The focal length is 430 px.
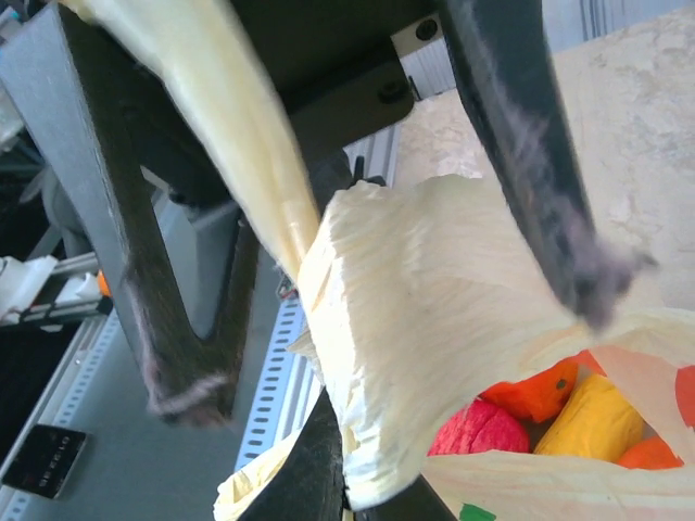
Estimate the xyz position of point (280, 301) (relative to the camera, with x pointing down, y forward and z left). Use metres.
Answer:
(0.053, 0.519, 0.078)

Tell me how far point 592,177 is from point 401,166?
0.22 metres

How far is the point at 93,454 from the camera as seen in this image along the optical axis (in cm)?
53.4

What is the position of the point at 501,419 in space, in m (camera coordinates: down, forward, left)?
(0.116, 0.306, -0.112)

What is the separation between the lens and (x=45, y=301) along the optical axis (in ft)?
2.81

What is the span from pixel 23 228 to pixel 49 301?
178.8 cm

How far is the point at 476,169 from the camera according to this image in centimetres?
47.8

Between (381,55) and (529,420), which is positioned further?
(529,420)

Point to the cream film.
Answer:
[348, 478]

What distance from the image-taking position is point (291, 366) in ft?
1.49

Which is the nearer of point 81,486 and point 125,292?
point 125,292

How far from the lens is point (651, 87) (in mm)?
421

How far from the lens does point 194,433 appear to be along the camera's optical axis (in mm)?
468

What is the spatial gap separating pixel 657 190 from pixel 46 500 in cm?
74.9

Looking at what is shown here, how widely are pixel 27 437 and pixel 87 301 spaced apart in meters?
0.23

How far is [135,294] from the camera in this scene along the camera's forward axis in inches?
2.69

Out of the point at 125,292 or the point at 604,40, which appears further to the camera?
the point at 604,40

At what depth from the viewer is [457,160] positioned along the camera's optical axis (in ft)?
1.65
